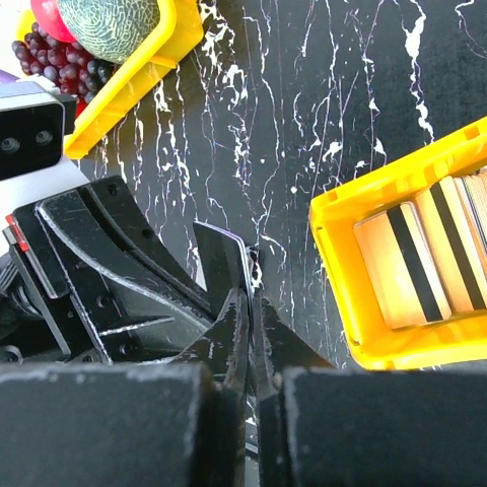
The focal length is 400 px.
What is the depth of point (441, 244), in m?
0.27
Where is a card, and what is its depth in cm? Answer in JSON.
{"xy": [406, 281], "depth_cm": 29.5}
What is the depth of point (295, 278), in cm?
38.7
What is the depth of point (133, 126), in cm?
55.1
